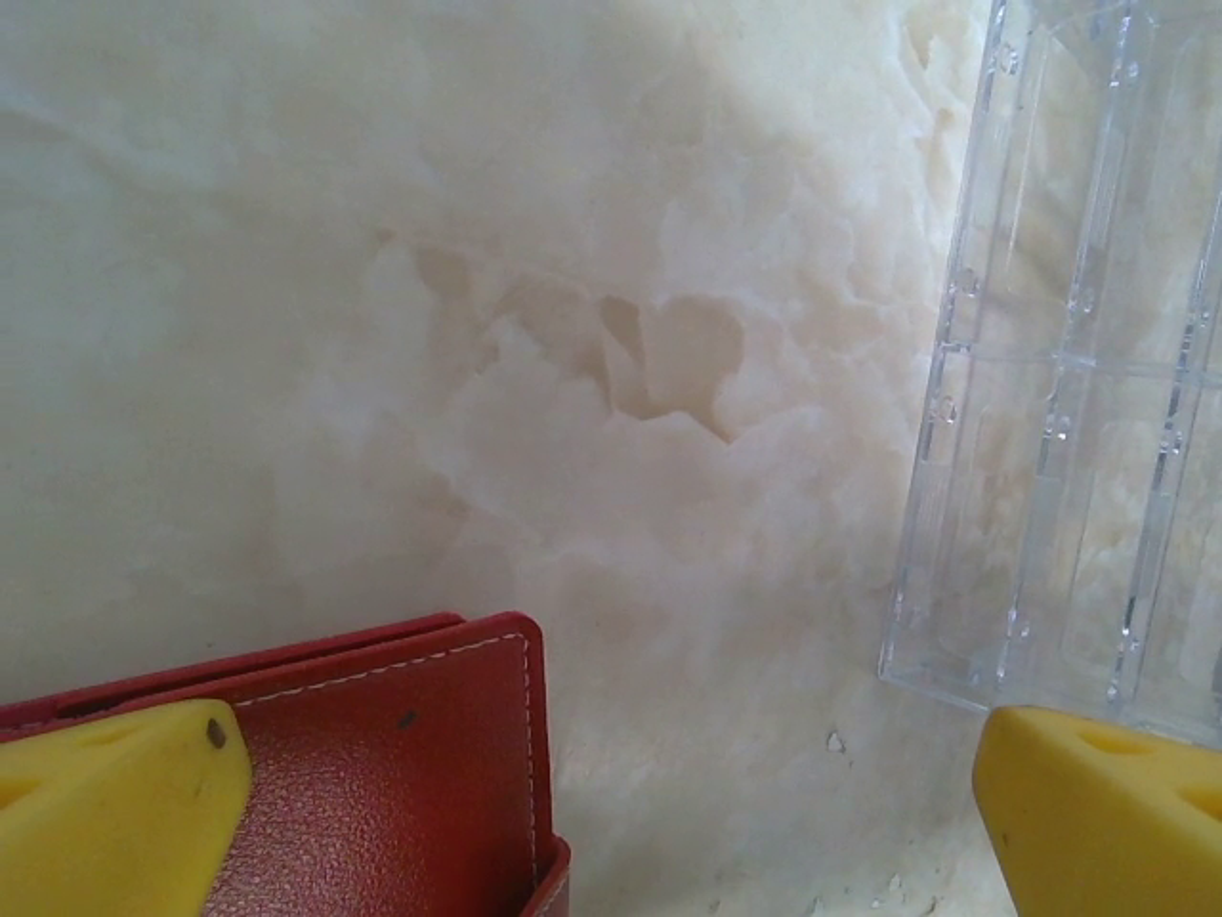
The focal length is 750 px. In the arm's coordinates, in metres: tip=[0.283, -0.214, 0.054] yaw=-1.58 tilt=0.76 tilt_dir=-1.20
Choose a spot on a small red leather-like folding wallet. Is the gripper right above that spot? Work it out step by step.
Small red leather-like folding wallet: pixel (396, 740)
Where the gripper would land: (483, 662)
Error right in the image: about -0.015 m
Error up in the image: about -0.007 m
Image right, in the arm's axes = (cos(yaw), sin(yaw)) = (cos(-1.58), sin(-1.58)) = (-0.009, -1.000)
Image up, in the arm's axes = (-sin(yaw), cos(yaw)) = (1.000, -0.009)
Move = error right * image right + error up * image up = -0.015 * (-0.009, -1.000) + (-0.007) * (1.000, -0.009) = (-0.007, 0.015) m
Goal = tip + move = (0.283, -0.214) + (-0.007, 0.015) = (0.276, -0.199) m
Length of the move = sqrt((-0.007)^2 + 0.015^2) = 0.017 m
Lined up (within 0.02 m)? 0.017 < 0.02, so yes
